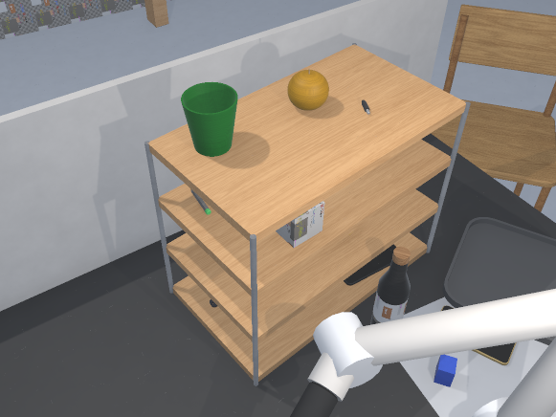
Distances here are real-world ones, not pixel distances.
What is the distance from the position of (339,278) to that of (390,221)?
0.19 metres

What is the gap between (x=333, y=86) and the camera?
1.15 meters

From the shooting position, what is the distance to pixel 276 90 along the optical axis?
3.746ft

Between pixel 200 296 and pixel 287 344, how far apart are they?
0.22 meters

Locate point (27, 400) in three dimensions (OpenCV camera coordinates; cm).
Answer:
(-46.9, 35.8, 113.2)

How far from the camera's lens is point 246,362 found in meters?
1.18

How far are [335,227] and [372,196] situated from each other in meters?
0.11

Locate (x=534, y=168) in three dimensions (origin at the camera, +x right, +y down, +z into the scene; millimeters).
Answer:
(882, -138, 2109)

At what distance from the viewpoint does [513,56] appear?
2.21 metres

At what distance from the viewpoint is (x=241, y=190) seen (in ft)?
3.09

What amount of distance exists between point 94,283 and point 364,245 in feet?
1.95

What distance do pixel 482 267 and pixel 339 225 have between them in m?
0.47

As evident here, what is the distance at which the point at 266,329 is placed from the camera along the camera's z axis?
1076mm

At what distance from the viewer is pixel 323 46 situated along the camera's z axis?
4.404ft

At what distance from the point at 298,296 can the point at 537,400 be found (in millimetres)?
421

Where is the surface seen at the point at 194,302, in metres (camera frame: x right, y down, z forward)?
(-0.175, 0.198, 1.274)

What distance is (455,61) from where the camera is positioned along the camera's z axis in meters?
2.27

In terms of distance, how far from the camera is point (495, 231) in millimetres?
1453
